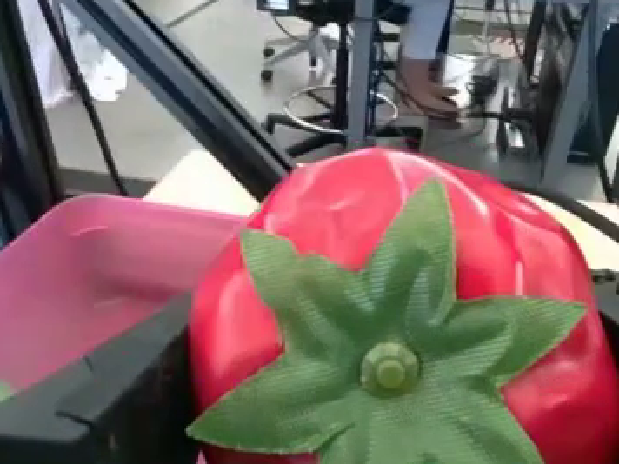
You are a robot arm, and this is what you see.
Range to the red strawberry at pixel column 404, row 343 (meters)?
0.073 meters
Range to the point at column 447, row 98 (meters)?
2.256 meters
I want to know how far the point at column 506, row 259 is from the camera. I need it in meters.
0.075 meters
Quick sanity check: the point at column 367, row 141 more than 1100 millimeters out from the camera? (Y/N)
Y
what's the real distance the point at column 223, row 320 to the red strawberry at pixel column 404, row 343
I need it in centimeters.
2.5 centimeters
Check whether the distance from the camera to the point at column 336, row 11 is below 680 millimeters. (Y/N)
N
